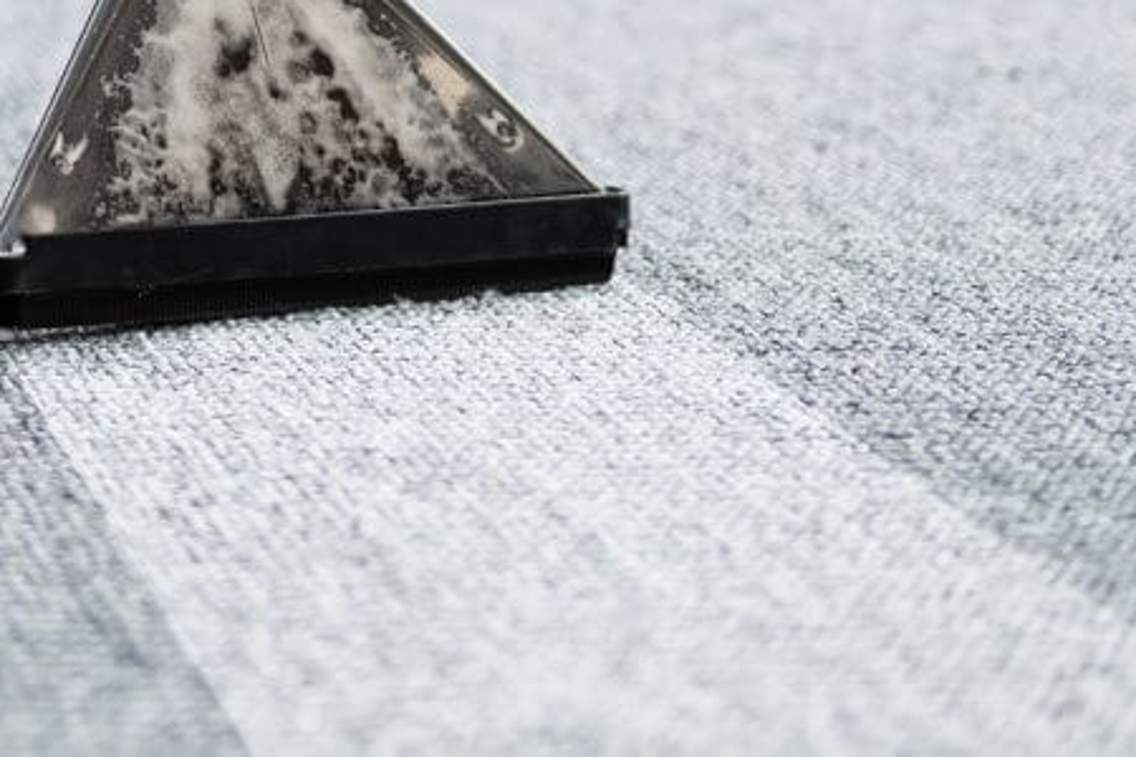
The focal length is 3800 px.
Input: the triangular vacuum nozzle @ column 273, row 142 further than 0.7 metres from cam
Output: yes
Input: How far back from the lens is pixel column 162, row 344, in m?
Output: about 1.25 metres
Input: Does pixel column 756, row 528 appear deeper in the image than pixel column 523, row 193?
Output: no
